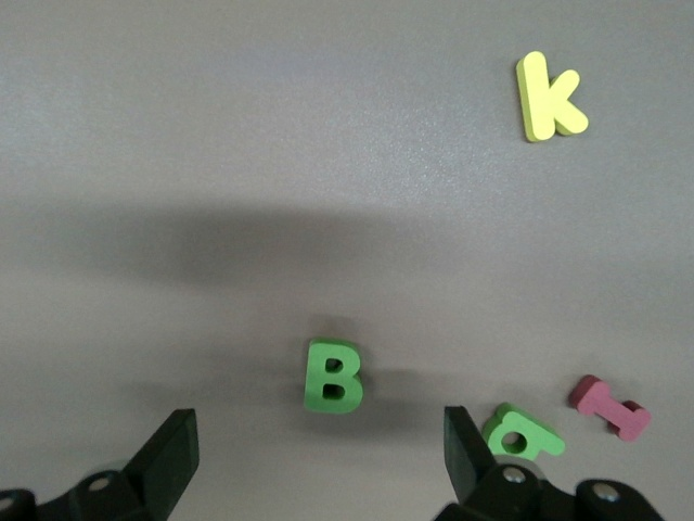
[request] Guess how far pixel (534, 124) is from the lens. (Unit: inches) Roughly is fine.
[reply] 6 in
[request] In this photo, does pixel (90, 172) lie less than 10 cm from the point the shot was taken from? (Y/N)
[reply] N
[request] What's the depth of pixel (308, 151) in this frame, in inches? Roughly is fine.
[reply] 7 in
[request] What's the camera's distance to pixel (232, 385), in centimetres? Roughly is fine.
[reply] 18 cm
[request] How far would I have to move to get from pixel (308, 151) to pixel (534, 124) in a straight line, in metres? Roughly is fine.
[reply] 0.09 m
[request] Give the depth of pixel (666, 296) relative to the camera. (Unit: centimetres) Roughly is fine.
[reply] 18 cm
